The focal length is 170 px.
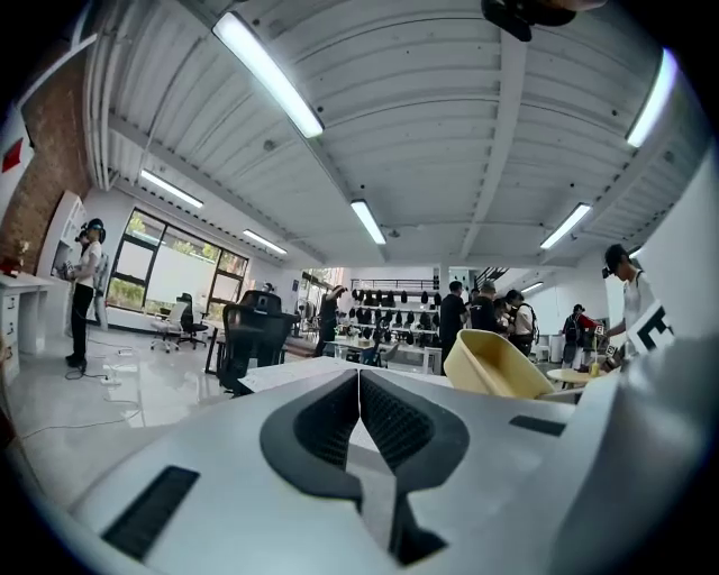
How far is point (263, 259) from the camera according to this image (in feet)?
16.314

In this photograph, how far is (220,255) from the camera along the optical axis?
412.7 cm

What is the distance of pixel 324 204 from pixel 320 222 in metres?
0.631

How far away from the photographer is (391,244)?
4.003 metres

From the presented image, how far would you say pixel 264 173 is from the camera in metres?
2.060

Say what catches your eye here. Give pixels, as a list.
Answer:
- container (507, 365)

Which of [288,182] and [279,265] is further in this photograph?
[279,265]

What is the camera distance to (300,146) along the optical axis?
164.5cm

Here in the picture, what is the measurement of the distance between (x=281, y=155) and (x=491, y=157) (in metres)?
2.573

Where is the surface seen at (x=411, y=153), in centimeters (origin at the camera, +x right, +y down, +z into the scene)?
(61.7, -158.0, 162.8)

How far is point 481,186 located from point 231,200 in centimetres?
411.8

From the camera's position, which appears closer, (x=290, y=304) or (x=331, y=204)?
(x=331, y=204)

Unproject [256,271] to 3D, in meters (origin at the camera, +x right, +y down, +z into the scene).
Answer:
(-3.206, -0.528, 4.837)

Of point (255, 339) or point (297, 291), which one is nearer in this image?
point (255, 339)

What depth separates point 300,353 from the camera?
162.39 inches

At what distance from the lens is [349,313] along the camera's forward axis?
3.990 metres

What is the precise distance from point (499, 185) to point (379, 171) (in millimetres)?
1697

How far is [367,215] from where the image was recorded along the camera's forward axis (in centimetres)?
236.9
